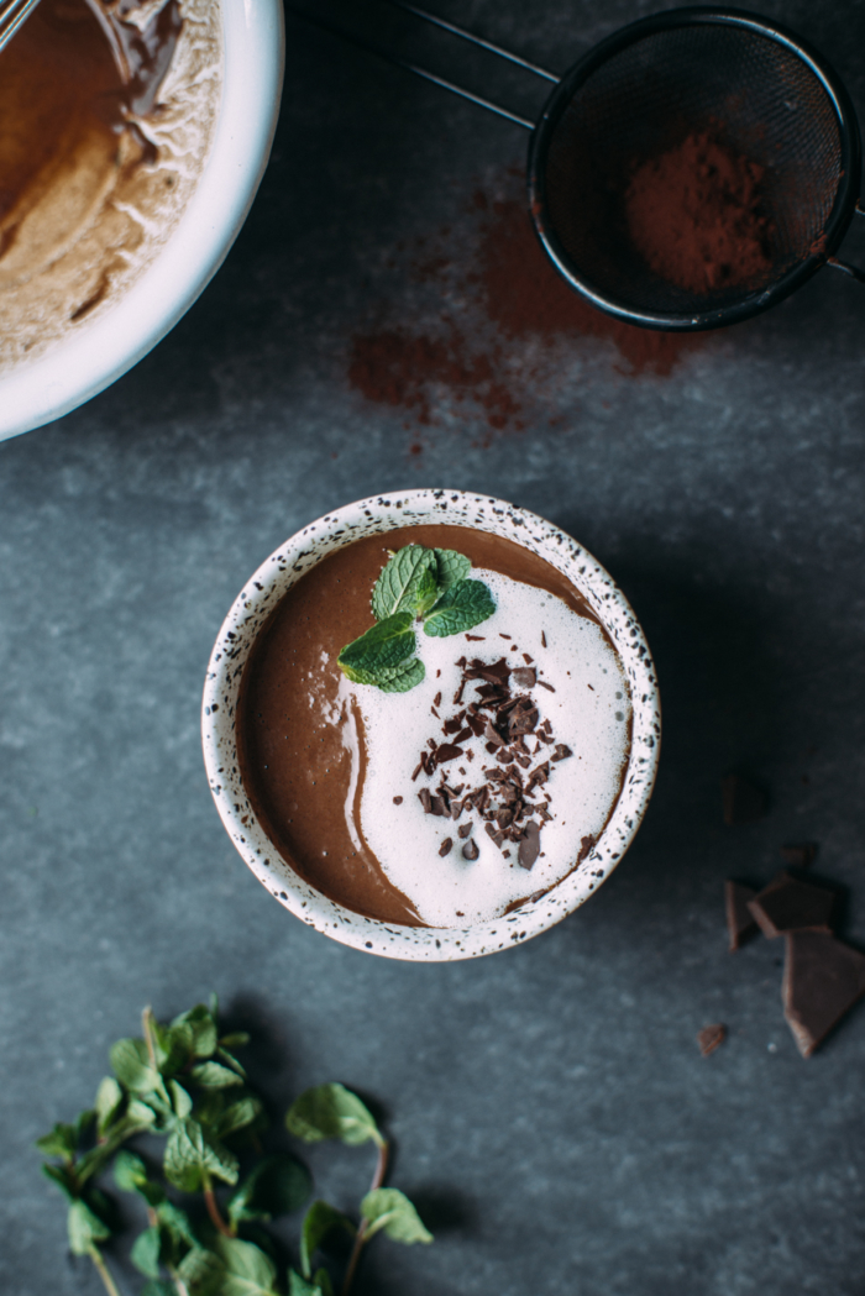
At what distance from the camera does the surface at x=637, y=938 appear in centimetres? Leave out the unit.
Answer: 29.9
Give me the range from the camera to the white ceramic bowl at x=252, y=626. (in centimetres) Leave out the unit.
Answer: 25.8
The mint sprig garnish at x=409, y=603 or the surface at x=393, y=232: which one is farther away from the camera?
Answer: surface at x=393, y=232
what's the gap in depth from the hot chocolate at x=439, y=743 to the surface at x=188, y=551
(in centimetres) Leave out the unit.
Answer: 4.3
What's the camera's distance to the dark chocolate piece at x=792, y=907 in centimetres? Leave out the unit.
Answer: 29.1
